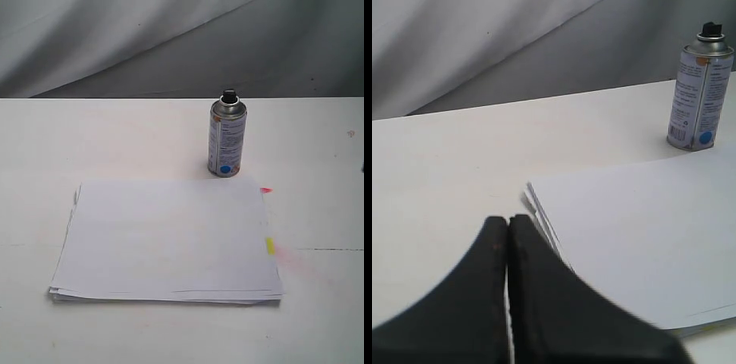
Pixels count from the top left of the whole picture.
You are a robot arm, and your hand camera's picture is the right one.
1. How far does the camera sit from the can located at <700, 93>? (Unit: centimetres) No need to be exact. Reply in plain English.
The can located at <700, 93> appears at a camera distance of 50 centimetres.
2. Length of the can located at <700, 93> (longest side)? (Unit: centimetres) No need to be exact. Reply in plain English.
The longest visible dimension of the can located at <700, 93> is 16 centimetres.
